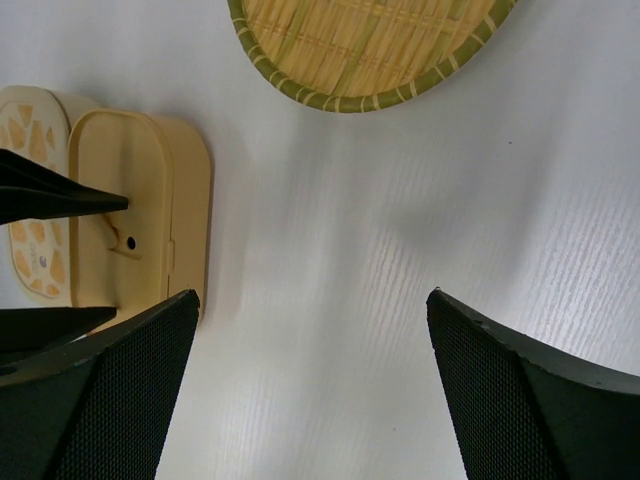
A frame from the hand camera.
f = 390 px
[request] Is the round woven yellow plate @ (370,45) leftwards compared to the claw?
[reply] No
[request] How far back from the lens is the round woven yellow plate @ (370,45)?
[reply] 21.8 centimeters
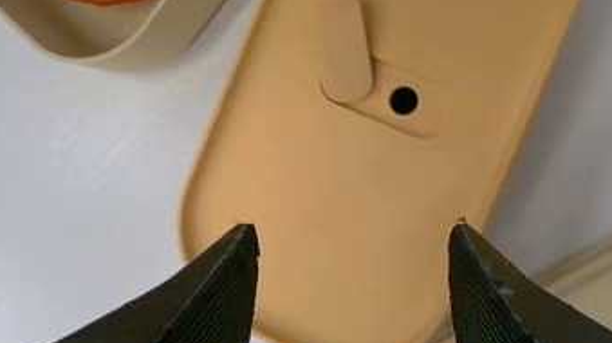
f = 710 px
[request] Is the tan lid @ (394,83) leftwards compared to the claw?
[reply] No
[request] How far back from the lens is the tan lid @ (394,83)?
[reply] 24.3 centimeters
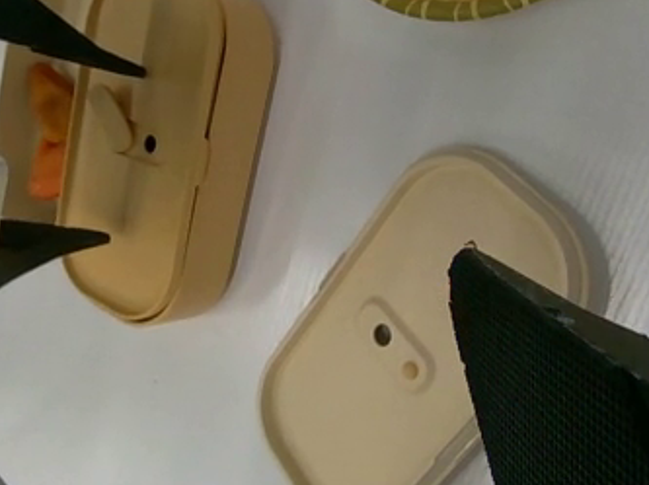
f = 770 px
[request] Is the lunch box @ (197,156) leftwards compared to the claw?
[reply] Yes
[request] How far back from the lens is the lunch box @ (197,156)?
[reply] 37.9 centimeters
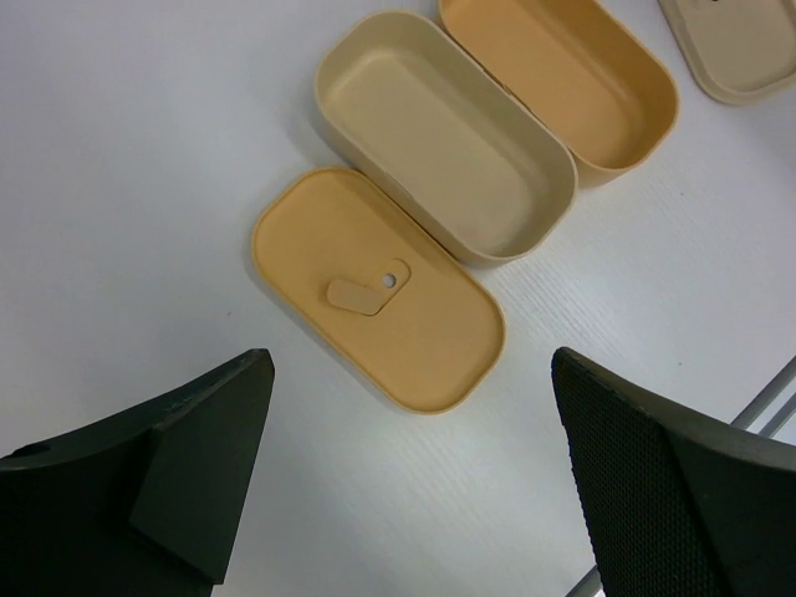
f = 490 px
[request] Is the orange tray @ (560,75) leftwards compared to the claw?
[reply] No
[request] How far back from the lens is the orange tray @ (560,75)?
[reply] 37.7 centimeters
